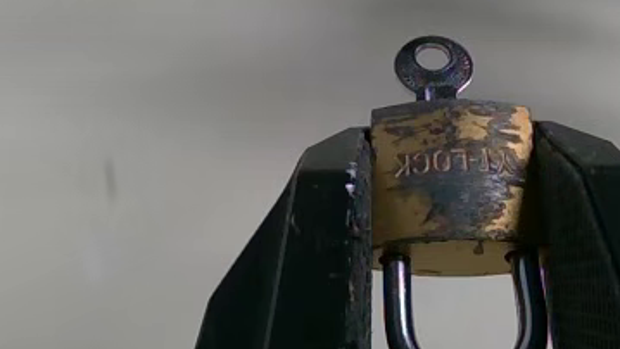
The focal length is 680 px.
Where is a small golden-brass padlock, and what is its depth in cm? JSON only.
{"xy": [449, 170], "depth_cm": 8.8}
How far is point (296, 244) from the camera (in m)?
0.067
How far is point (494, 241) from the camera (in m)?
0.085
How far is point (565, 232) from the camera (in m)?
0.078
